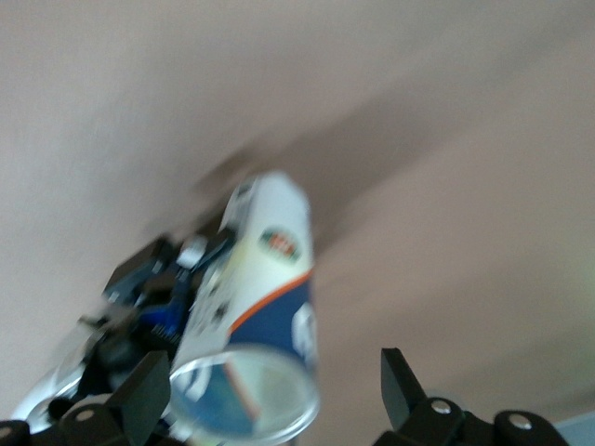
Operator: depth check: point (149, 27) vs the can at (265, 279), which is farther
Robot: point (149, 27)
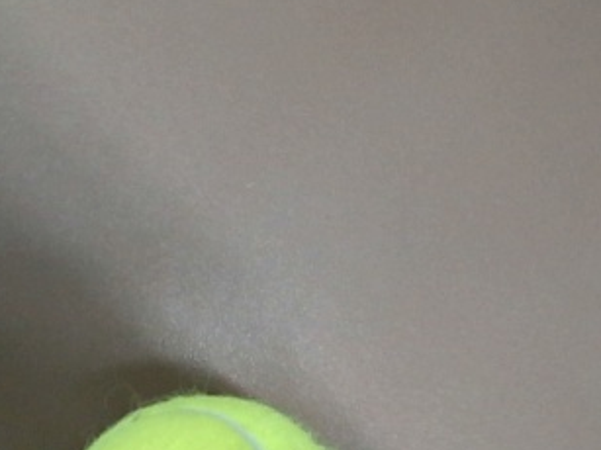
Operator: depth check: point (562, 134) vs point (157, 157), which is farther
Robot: point (562, 134)
